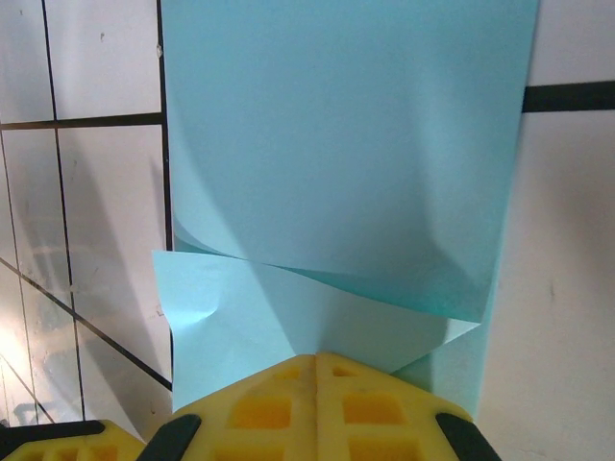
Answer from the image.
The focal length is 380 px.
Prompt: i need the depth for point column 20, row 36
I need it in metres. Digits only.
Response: 0.199

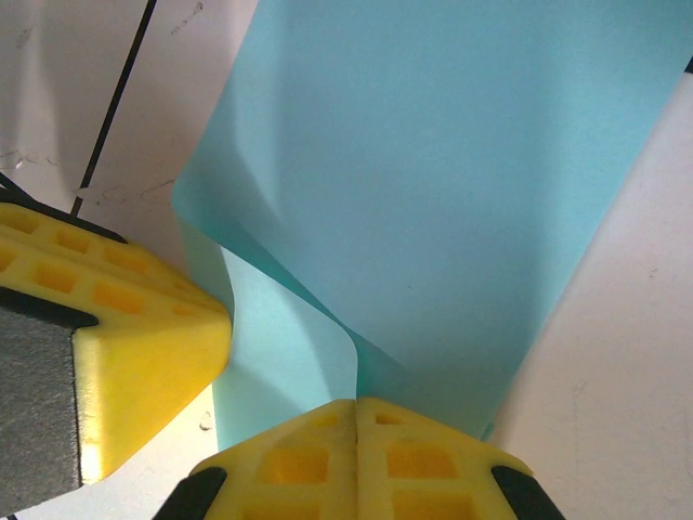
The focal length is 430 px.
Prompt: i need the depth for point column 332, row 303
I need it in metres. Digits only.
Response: 0.100

